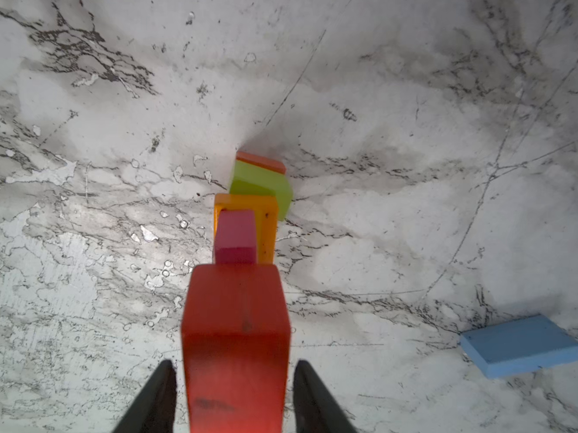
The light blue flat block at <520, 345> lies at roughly 245 millimetres from the camera.
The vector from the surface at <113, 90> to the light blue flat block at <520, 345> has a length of 316 millimetres.
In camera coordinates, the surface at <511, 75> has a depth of 185 millimetres.
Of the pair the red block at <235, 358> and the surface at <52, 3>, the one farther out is the surface at <52, 3>.
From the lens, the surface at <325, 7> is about 154 millimetres away.
